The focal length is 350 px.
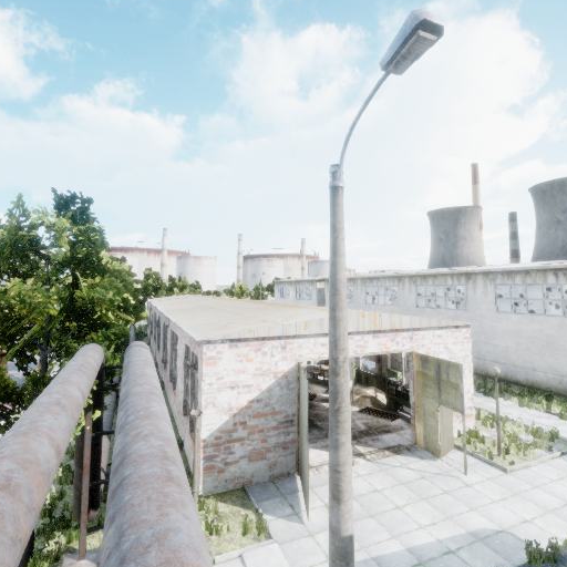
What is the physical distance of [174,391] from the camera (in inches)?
785

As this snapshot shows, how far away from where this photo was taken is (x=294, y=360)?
1339 centimetres

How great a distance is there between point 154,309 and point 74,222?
30633 mm

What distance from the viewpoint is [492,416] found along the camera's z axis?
18301 millimetres

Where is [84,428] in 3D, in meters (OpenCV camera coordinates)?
(-4.60, 3.33, 8.60)

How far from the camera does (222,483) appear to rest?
12.3 meters

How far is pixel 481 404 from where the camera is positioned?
823 inches

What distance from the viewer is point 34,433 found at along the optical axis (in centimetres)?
339

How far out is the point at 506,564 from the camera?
29.9 ft

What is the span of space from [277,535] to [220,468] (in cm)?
292

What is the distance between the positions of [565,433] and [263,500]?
14.6 m

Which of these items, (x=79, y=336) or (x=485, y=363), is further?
(x=485, y=363)

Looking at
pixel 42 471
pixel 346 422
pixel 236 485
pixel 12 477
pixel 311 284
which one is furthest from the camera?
pixel 311 284

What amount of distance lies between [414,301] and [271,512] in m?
26.3

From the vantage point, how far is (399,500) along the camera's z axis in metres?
11.8

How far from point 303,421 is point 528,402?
1583cm

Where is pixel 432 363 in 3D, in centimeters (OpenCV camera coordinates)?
(601, 320, 1443)

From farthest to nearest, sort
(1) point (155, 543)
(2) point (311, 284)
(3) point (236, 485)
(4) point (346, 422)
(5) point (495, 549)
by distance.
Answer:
(2) point (311, 284) > (3) point (236, 485) > (5) point (495, 549) > (4) point (346, 422) > (1) point (155, 543)

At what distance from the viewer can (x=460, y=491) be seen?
1224 centimetres

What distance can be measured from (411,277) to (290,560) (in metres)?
28.5

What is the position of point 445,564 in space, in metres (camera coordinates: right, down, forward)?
(3.97, 6.81, 9.14)

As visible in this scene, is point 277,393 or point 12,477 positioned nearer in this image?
point 12,477

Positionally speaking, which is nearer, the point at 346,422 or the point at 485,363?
the point at 346,422
